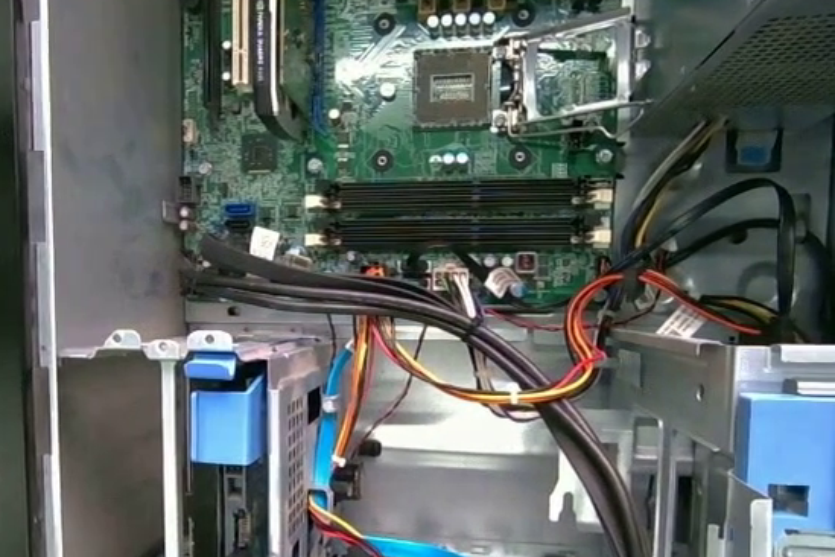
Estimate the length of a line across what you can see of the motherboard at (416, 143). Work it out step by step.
True span ~ 24.3 cm
Edges: (183, 143), (615, 143)
Span in the image = 615 - 183 = 432 px
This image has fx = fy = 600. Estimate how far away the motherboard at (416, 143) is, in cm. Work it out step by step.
Distance from the camera = focal length * true span / span in the image = 600 * 24.3 / 432 = 33.8 cm
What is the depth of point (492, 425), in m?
0.357
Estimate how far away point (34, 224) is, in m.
0.212
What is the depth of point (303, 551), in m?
0.275
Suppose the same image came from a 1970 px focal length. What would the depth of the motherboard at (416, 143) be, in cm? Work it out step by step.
Distance from the camera = focal length * true span / span in the image = 1970 * 24.3 / 432 = 110.8 cm
